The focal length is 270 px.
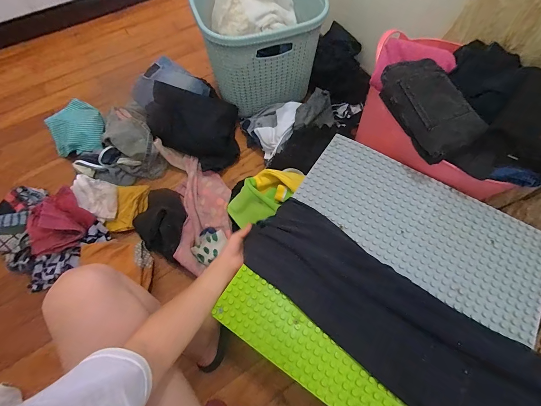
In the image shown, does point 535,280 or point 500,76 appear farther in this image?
point 500,76

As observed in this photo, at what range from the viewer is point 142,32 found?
137.8 centimetres

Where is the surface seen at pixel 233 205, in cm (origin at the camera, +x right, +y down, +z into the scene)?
(-10.8, 0.7, 79.9)

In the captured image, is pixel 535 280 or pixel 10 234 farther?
pixel 10 234

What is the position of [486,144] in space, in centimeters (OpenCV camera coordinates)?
(43.3, -11.8, 54.9)

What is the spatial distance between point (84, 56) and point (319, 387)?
5.098ft

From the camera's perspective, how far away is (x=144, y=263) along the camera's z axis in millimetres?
809

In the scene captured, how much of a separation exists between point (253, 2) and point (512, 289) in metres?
1.062

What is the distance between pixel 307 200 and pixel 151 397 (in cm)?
44.4

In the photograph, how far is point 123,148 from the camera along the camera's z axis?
0.895 metres

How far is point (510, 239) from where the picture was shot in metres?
0.564

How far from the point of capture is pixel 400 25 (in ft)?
2.769

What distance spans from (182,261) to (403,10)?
100.3 cm

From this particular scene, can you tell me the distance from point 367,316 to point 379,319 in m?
0.024

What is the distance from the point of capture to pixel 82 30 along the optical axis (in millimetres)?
1317

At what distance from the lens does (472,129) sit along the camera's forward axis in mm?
546

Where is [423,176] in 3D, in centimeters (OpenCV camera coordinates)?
(35.0, -6.1, 62.7)

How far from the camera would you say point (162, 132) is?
0.955m

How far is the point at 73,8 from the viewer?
1.324 meters

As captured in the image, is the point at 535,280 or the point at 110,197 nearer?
the point at 535,280

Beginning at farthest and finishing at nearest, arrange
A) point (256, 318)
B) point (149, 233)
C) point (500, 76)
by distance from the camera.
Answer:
point (149, 233) → point (500, 76) → point (256, 318)

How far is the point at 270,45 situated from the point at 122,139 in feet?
1.818

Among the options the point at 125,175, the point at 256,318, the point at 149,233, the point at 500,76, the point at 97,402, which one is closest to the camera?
the point at 97,402
